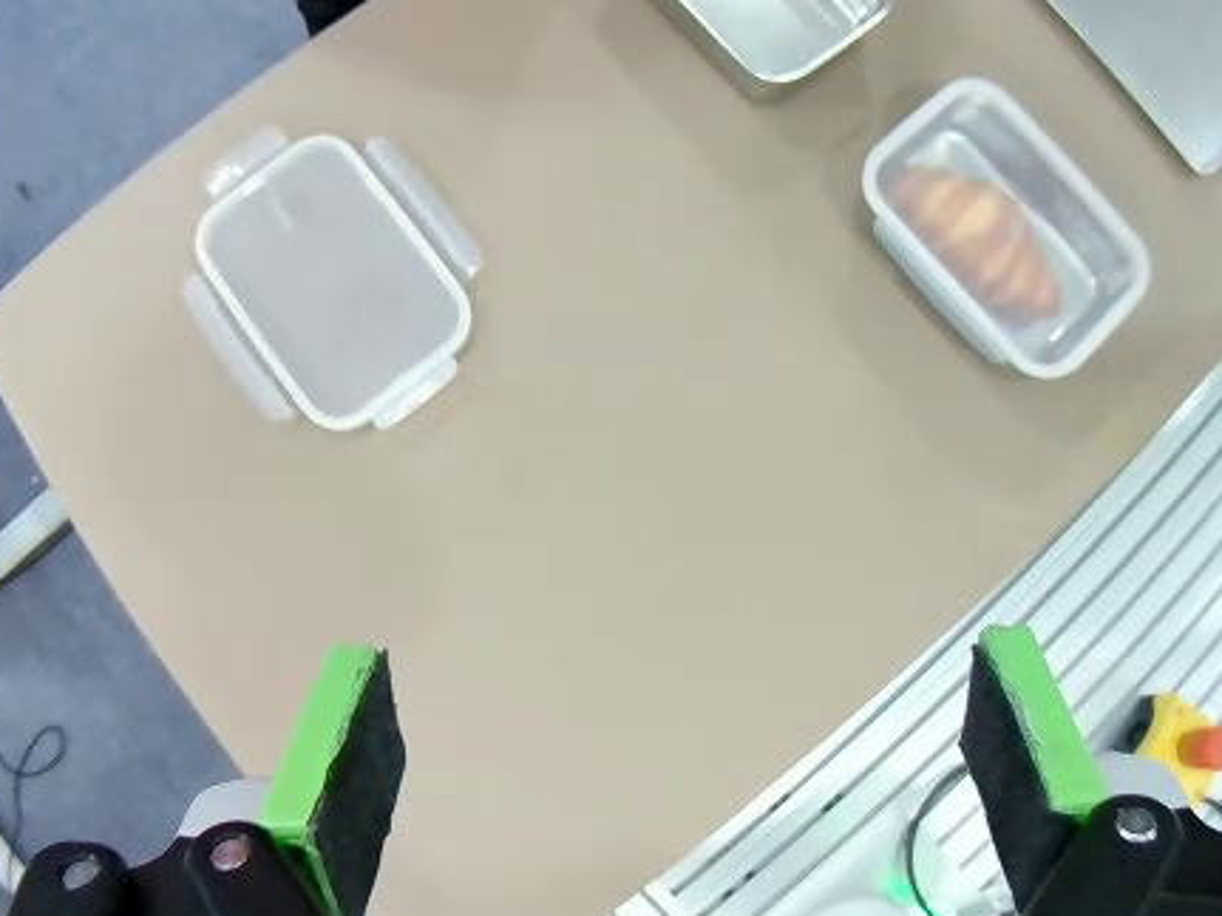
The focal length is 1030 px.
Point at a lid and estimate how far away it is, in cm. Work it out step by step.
Pixel: (338, 293)
Endpoints: (251, 347), (414, 225)
Apparent size = √((414 − 251)² + (347 − 225)²) = 204 px
True size ≈ 13.5 cm
Depth = focal length × true size / apparent size = 1030 × 13.5 / 204 = 68.2 cm
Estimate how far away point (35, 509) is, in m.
1.374
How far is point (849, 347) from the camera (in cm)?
67.5
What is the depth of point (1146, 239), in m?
0.713
